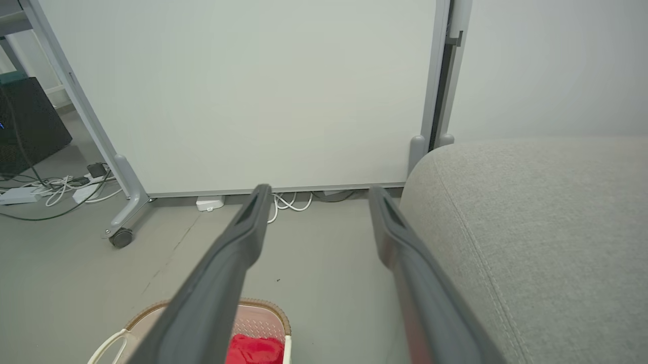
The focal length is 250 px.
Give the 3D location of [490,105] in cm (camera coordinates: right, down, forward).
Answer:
(44.9, -19.8, 64.0)

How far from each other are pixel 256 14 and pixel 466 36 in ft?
1.59

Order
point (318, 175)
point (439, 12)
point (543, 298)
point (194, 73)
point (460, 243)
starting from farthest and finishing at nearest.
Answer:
1. point (318, 175)
2. point (194, 73)
3. point (439, 12)
4. point (460, 243)
5. point (543, 298)

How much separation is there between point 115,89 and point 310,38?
56.3 centimetres

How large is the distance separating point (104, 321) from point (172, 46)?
69.8cm

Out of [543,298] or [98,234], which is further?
[98,234]

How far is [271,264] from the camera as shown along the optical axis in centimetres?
67.1

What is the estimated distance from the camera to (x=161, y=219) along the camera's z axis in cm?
87.6

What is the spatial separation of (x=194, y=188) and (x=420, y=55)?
2.641ft

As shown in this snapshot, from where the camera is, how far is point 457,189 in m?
0.33

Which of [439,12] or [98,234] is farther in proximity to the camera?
[98,234]

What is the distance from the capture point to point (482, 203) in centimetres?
29.4

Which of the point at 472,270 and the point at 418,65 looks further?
the point at 418,65

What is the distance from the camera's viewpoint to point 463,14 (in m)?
0.53

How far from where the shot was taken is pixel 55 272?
2.323 ft

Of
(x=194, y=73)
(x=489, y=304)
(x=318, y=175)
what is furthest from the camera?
(x=318, y=175)

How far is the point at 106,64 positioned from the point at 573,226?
983 mm

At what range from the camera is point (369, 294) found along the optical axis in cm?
57.4

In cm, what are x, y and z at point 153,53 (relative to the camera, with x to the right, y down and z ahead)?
(-42.9, -32.5, 61.3)

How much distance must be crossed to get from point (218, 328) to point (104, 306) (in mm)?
809

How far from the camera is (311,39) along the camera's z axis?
58.0 cm

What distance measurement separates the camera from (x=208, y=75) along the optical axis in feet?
2.09

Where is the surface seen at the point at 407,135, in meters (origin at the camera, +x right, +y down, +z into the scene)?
(0.247, -0.129, 0.704)
